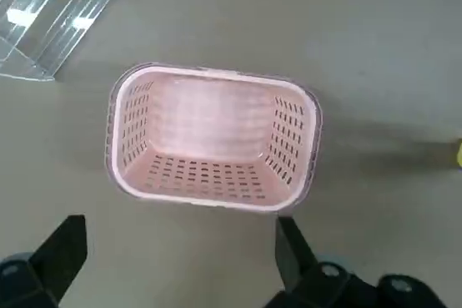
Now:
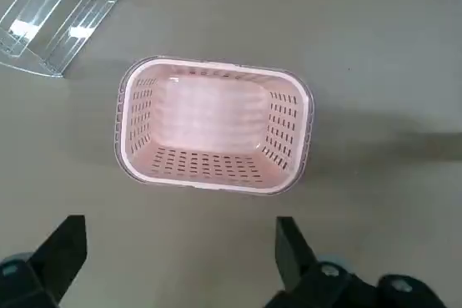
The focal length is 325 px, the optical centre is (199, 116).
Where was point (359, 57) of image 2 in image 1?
[370, 60]
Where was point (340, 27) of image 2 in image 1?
[351, 28]
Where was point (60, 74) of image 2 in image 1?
[51, 77]
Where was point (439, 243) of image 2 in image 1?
[451, 256]
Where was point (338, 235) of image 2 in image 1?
[344, 247]
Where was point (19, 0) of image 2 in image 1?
out of view
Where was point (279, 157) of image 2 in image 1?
[284, 170]
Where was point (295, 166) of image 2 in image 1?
[300, 183]
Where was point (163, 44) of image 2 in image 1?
[161, 46]
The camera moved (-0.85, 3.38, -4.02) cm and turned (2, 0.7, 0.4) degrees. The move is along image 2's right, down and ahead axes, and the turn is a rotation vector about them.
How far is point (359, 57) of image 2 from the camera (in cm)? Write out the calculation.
Match in image 1: (370, 60)
Lens distortion: small
Corrected for the turn = (370, 60) rotated by (-2, -0.7, -0.4) degrees = (364, 71)
Disparity in y = 71 - 57 = 14 px
Pixels from centre = 71 - 116 = -45 px
Depth = (focal length × move down - pixels from centre × move ahead) / disparity = (325 × 3.38 - (-45) × (-4.02)) / 14 = (1098.5 - 180.9) / 14 = 917.6 / 14 = 65.5 cm
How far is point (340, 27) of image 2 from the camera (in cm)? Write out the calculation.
Match in image 1: (351, 28)
Lens distortion: small
Corrected for the turn = (351, 28) rotated by (-2, -0.7, -0.4) degrees = (344, 39)
Disparity in y = 39 - 27 = 12 px
Pixels from centre = 39 - 116 = -77 px
Depth = (focal length × move down - pixels from centre × move ahead) / disparity = (325 × 3.38 - (-77) × (-4.02)) / 12 = (1098.5 - 309.54) / 12 = 788.96 / 12 = 65.7 cm
